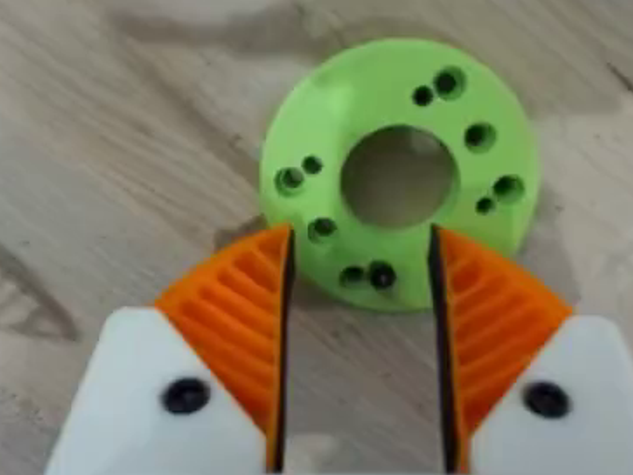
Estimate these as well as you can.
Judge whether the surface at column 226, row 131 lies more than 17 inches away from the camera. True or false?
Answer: False.
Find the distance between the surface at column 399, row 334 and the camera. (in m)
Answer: 0.232 meters.
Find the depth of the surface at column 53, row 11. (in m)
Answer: 0.217 meters.
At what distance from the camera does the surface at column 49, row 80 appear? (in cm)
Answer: 22.2 centimeters.
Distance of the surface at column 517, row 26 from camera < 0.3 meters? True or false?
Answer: True.
